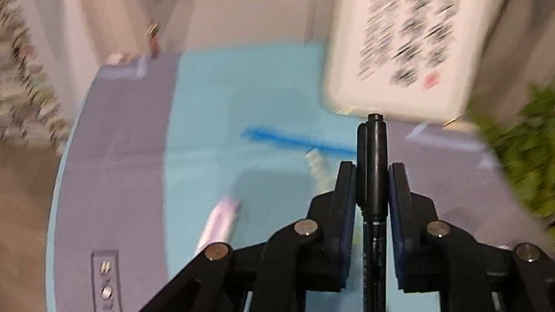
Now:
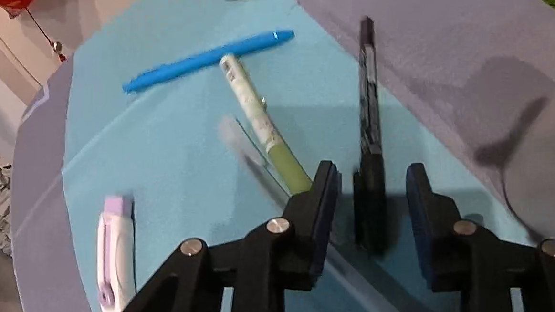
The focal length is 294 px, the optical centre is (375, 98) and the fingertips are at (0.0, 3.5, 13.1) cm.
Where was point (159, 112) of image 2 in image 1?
[267, 162]
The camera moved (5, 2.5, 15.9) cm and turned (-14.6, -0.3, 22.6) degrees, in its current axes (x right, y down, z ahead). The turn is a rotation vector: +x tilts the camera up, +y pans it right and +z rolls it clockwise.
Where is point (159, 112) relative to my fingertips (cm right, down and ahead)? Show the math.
Same point in image 1: (267, 162)
Lens distortion: too large to triangulate
Depth ≈ 15.8 cm
Right of the camera ≈ -14.6 cm
Down from the camera ≈ 1.0 cm
Offset = (right, down, depth) - fingertips = (-14.6, 1.0, 15.8) - (0.0, 3.5, 13.1) = (-14.6, -2.5, 2.7) cm
If I closed now, would that point be between the fingertips? no
